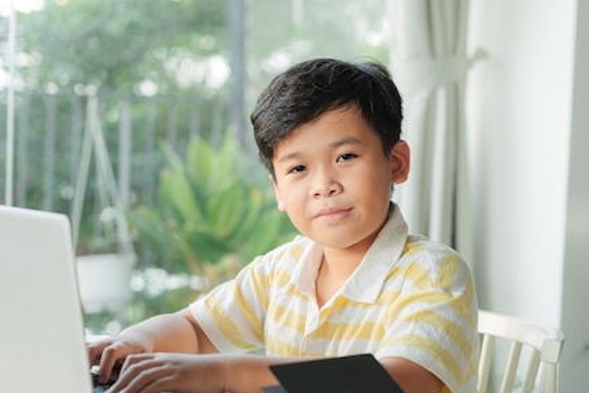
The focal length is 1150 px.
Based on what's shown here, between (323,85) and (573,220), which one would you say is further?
(573,220)

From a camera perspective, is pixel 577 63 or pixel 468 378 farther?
pixel 577 63

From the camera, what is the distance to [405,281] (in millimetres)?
1501

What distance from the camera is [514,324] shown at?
5.57 ft

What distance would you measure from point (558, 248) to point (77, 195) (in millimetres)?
1292

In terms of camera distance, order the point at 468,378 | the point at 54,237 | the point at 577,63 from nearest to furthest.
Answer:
1. the point at 54,237
2. the point at 468,378
3. the point at 577,63

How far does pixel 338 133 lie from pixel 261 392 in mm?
380

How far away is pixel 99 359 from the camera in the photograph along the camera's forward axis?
1490 mm

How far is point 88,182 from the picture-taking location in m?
3.14

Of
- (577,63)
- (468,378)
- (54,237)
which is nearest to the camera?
(54,237)

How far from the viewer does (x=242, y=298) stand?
1.73 metres

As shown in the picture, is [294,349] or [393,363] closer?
[393,363]

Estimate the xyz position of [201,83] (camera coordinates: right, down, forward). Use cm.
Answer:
(-27, -33, 334)

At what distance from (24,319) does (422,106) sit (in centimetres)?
207

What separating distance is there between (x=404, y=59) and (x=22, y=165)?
109 centimetres

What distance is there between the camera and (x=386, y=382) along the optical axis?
1240 millimetres

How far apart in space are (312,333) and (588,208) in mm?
1680

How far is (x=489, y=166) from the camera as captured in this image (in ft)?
10.8

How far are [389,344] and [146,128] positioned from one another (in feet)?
6.50

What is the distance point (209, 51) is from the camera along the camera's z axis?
11.0 ft

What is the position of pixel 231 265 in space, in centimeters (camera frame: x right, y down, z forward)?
(-19, 21, 342)

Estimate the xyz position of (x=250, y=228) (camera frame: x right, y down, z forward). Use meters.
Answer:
(-0.13, 0.10, 3.43)

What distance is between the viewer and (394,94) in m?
1.63
